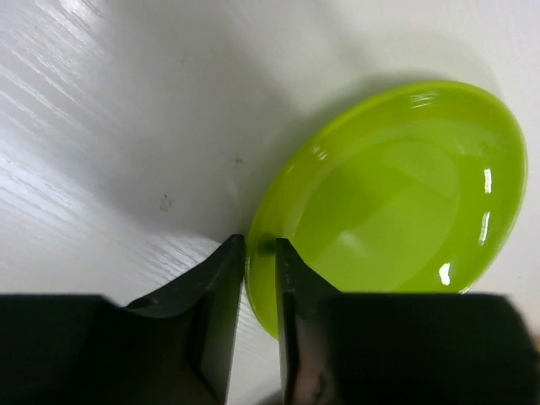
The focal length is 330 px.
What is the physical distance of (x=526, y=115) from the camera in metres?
0.17

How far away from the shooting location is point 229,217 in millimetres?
142

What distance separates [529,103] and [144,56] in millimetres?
180

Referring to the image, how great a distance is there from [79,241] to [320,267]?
0.353 feet

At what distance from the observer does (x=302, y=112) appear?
0.426 feet

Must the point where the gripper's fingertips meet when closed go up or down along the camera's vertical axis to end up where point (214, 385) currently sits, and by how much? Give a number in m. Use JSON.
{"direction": "down", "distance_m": 0.030}

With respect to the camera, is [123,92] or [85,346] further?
[123,92]

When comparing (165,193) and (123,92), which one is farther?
(165,193)

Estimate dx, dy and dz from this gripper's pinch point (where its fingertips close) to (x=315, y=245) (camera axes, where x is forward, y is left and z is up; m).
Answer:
(0.010, -0.028, -0.003)

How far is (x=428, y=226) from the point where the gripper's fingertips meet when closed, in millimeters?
95

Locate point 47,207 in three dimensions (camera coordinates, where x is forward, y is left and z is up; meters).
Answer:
(0.117, 0.079, -0.001)

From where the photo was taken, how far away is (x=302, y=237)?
154 millimetres

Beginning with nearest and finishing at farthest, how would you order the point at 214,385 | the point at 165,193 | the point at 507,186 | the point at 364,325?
the point at 364,325 → the point at 214,385 → the point at 165,193 → the point at 507,186

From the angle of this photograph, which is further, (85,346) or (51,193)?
(51,193)

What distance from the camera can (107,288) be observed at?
0.459 feet

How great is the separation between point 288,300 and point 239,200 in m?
0.07

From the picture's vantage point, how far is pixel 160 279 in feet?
0.48

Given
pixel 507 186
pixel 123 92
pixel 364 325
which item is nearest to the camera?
pixel 364 325

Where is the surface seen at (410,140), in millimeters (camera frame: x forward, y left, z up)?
(145, -62, 29)

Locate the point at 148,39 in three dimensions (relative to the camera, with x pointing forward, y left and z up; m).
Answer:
(0.103, 0.038, 0.052)

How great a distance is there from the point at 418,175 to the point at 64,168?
0.484 feet

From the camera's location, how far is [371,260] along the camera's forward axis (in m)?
0.18

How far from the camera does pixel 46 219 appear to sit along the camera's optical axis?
11.9cm

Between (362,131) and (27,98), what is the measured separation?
11.7 cm

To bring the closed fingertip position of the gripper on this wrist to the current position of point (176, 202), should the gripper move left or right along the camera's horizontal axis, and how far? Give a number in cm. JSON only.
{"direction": "left", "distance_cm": 3.1}

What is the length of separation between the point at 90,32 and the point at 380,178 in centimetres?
12.4

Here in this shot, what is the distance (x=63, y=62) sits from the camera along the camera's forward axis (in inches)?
3.87
